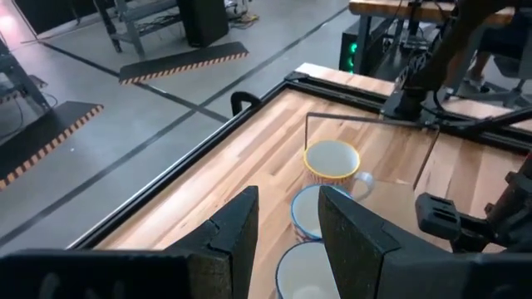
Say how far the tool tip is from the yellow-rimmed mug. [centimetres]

32.0 centimetres

